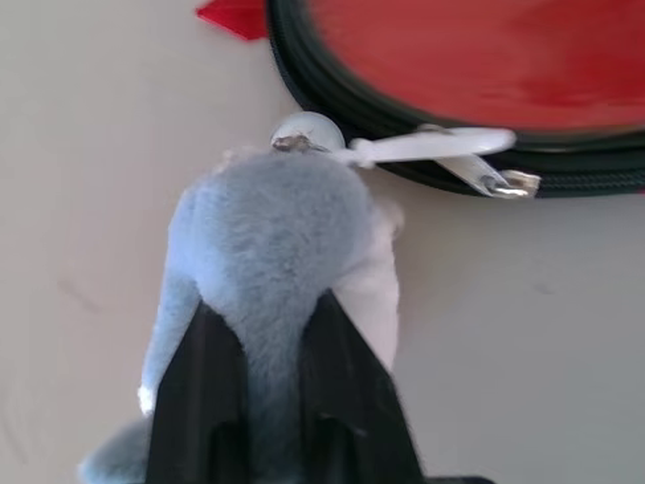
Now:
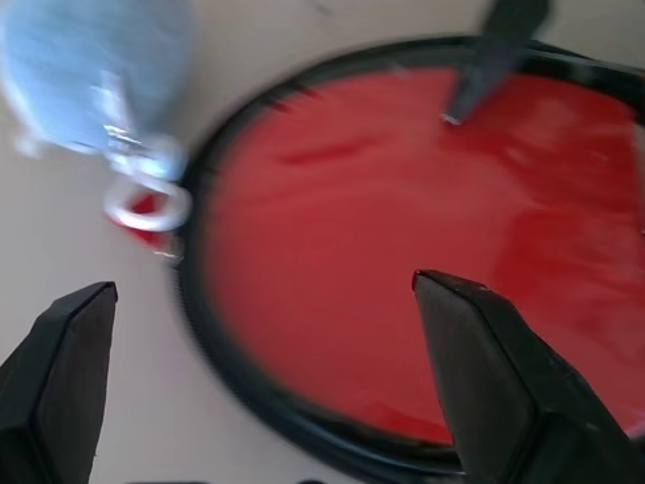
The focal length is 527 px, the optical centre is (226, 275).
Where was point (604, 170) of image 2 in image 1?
out of view
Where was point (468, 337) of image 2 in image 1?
on the gripper
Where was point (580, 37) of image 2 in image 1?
out of view
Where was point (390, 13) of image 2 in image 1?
out of view
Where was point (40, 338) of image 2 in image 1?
on the gripper
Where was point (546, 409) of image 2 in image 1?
on the gripper
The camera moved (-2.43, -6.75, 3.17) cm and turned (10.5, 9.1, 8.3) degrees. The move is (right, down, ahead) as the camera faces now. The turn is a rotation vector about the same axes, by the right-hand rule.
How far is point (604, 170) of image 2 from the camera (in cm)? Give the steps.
Same point in image 1: out of view, so can't triangulate
Depth by eye ≈ 19.3 cm
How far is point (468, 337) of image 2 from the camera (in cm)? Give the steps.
Same point in image 1: it moves with the camera, so can't triangulate
Depth by eye ≈ 9.6 cm
